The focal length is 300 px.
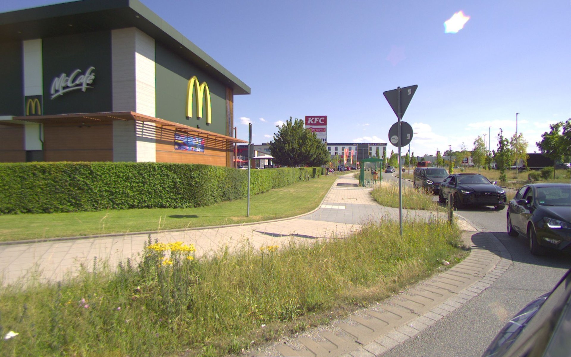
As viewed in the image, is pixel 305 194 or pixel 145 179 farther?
pixel 305 194

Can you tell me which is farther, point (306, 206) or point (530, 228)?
point (306, 206)

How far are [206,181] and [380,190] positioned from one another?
1054 centimetres

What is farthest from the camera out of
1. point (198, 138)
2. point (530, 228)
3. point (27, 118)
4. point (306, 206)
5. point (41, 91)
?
point (198, 138)

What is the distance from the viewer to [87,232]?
6.65 meters

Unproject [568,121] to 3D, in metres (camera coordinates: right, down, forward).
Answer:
(29.74, -5.36, 30.62)

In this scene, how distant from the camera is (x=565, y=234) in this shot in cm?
531

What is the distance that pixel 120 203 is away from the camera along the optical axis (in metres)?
10.5

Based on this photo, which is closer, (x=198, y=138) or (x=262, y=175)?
(x=262, y=175)

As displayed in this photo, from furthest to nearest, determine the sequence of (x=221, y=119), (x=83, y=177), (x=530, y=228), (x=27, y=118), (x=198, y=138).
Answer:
(x=221, y=119)
(x=198, y=138)
(x=27, y=118)
(x=83, y=177)
(x=530, y=228)

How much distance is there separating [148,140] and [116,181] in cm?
700

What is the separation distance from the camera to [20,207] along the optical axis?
9.29 meters

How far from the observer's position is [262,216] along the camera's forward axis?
954 cm

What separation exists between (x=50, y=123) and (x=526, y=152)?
53486mm

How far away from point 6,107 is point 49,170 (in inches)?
517

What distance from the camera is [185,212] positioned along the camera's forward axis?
1031 cm

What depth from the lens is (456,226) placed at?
8.22 m

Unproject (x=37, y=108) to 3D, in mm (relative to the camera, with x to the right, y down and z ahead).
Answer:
(-14352, -3799, 17389)

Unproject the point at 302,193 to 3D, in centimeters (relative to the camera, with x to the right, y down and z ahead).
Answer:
(128, 110, 1828)

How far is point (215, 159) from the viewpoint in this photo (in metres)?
25.1

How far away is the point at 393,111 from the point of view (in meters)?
7.06

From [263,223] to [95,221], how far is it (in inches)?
188

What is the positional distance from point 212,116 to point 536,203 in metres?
22.0
